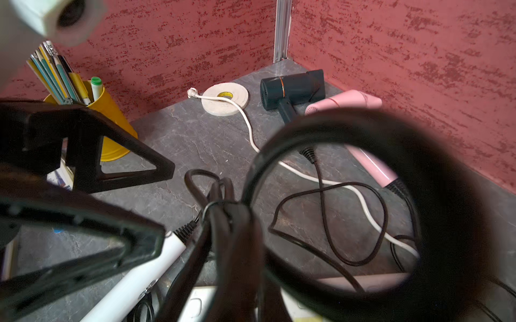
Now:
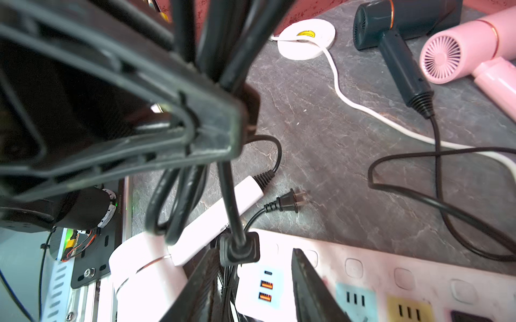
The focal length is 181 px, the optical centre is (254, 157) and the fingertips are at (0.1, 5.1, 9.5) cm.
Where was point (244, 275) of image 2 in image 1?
out of view
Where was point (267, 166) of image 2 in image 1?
[193, 217]
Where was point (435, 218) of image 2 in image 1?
[324, 241]
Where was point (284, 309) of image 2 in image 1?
out of view
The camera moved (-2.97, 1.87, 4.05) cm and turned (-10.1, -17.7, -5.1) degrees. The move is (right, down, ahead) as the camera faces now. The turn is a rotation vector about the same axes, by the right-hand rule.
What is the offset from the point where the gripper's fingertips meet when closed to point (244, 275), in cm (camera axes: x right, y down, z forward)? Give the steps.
In image 1: out of view, so can't triangulate
Estimated depth ≈ 19.7 cm
Right of the camera ≈ -1.1 cm
Down from the camera ≈ 12.0 cm
From the fingertips = (right, down, depth) - fingertips = (-1.1, 12.0, 19.7) - (0.1, 5.1, 9.5) = (-1.2, 6.9, 10.2) cm
Between the fingers? no
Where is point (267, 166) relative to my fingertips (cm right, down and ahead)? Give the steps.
In image 1: (193, 217)
Lens distortion: small
Without the rotation = (193, 217) rotated by (10.1, 17.7, 5.1) degrees = (249, 178)
Shift in x = 249 - 267 = -18 px
Pixels from centre = 249 - 254 = -5 px
Depth = (focal length × move right - pixels from centre × move ahead) / shift = (181 × (-2.97) - (-5) × 4.05) / (-18) = (-537.57 - (-20.25)) / (-18) = -517.32 / (-18) = 28.7 cm
Right of the camera = (x - centre x) × depth / focal length = (267 - 254) × 28.7 / 181 = 2.1 cm
Down from the camera = (y - centre y) × depth / focal length = (166 - 157) × 28.7 / 181 = 1.4 cm
From the fingertips = (right, down, depth) - fingertips = (2.1, 1.4, 28.7) - (0.1, 5.1, 9.5) = (2.0, -3.7, 19.2) cm
Between the fingers? no
